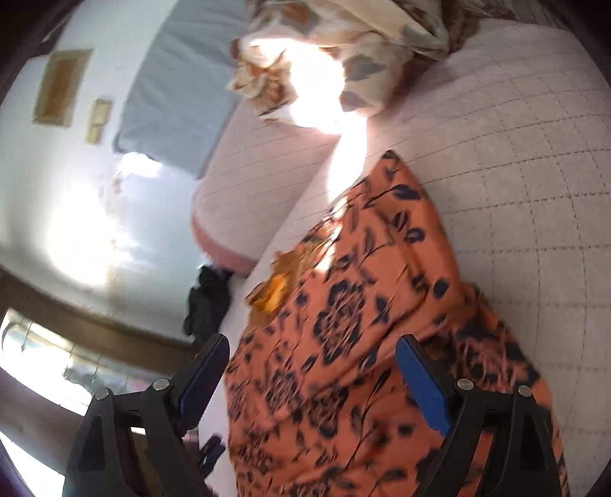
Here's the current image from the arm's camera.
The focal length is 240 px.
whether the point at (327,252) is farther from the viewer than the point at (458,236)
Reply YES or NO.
YES
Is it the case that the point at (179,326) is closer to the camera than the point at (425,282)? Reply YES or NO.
NO
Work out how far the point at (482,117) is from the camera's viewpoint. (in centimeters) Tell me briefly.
Roughly 13.8 cm.
